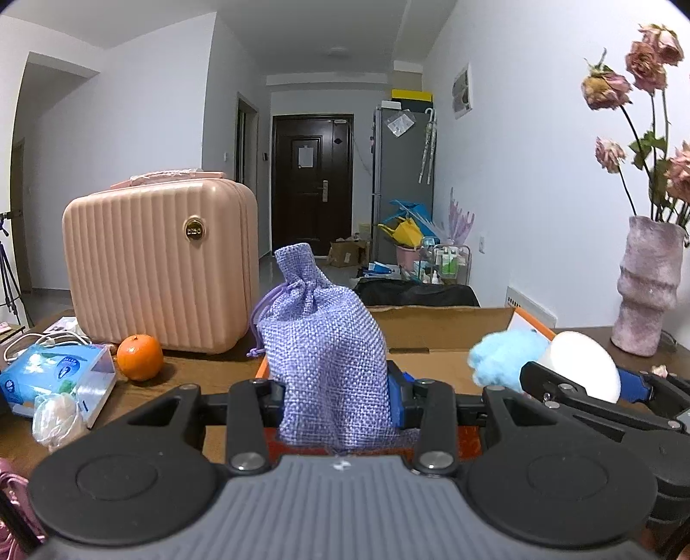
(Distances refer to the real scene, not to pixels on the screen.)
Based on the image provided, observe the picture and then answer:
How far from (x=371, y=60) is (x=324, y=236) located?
2.61m

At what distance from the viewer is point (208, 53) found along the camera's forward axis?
202.6 centimetres

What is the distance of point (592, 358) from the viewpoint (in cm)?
14.4

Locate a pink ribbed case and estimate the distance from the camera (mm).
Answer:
(160, 263), 363 mm

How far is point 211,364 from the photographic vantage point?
396mm

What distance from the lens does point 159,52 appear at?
6.503 feet

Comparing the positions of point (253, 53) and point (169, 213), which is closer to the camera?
point (169, 213)

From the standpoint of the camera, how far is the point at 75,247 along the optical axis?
13.85 inches

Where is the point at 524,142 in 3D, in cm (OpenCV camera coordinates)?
(79.9, -64.6, 115.8)

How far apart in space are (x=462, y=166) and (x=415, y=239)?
68.1 centimetres

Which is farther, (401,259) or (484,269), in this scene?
(401,259)

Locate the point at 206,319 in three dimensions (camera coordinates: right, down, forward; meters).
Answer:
(-0.175, 0.040, 0.385)

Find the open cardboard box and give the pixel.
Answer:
(436,321)

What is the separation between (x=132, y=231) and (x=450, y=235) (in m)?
2.21

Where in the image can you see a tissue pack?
(56, 379)

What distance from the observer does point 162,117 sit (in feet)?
7.15

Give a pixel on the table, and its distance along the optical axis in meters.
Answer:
(199, 366), 0.390 meters

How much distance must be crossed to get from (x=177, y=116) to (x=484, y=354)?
2.87 m

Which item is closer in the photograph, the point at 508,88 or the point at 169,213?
the point at 169,213

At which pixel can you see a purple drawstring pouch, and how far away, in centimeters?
(321, 345), 12.2 centimeters

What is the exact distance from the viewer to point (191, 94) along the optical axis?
213.0cm

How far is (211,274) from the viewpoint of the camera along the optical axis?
369mm
